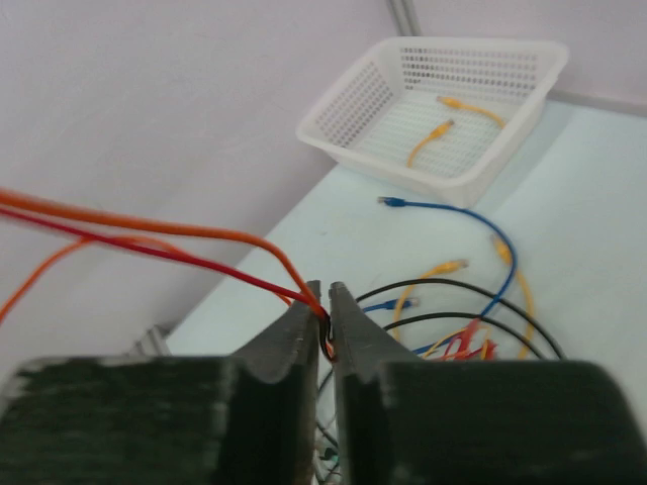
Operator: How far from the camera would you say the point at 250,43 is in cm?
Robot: 60.6
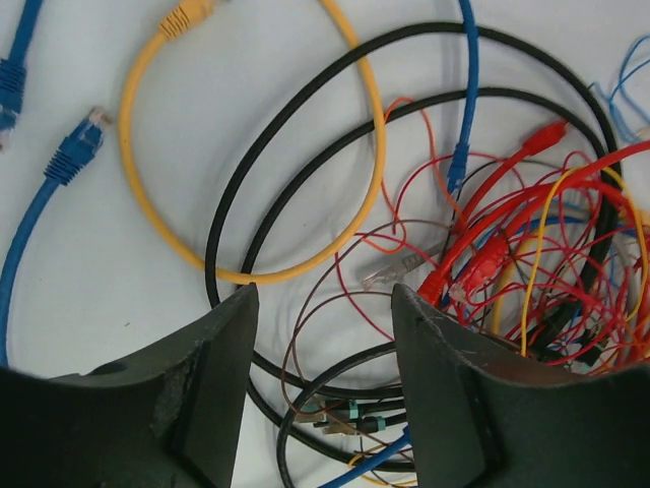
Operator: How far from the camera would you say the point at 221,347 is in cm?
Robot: 9.7
